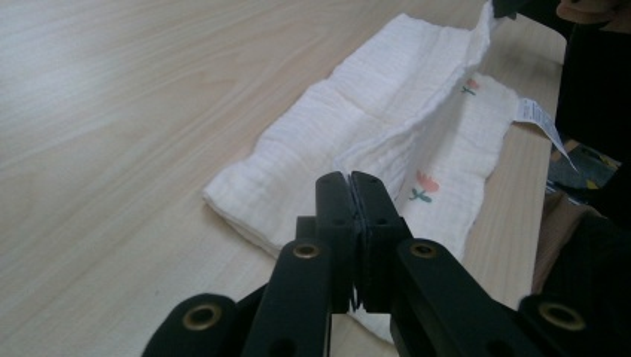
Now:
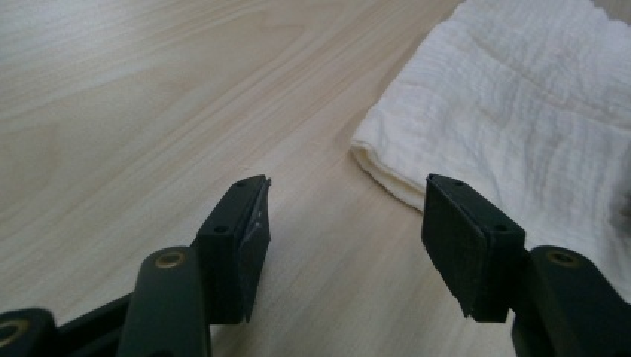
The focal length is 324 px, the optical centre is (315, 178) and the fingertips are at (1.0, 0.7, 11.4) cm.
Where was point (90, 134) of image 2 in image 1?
[60, 178]
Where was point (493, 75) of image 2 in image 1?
[355, 125]
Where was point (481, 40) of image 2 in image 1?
[347, 95]
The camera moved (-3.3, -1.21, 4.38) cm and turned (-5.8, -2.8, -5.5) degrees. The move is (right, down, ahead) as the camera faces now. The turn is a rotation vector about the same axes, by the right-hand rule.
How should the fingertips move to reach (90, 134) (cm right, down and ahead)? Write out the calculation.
In image 1: (60, 178)
Lens distortion: small
Corrected for the turn = (60, 178) rotated by (5.8, 2.8, 5.5) degrees = (85, 123)
Shift in y = 123 - 134 = -11 px
Pixels from centre = 123 - 178 = -55 px
Depth = (focal length * move down - pixels from centre * move ahead) / shift = (324 * (-1.21) - (-55) * 4.38) / (-11) = (-392.04 - (-240.9)) / (-11) = -151.14 / (-11) = 13.7 cm
Right of the camera = (x - centre x) * depth / focal length = (90 - 315) * 13.7 / 324 = -9.5 cm
Down from the camera = (y - centre y) * depth / focal length = (134 - 178) * 13.7 / 324 = -1.9 cm
From the fingertips = (right, down, depth) - fingertips = (-9.5, -1.9, 13.7) - (1.0, 0.7, 11.4) = (-10.5, -2.6, 2.3) cm
Would closing now pinch that exact spot? no
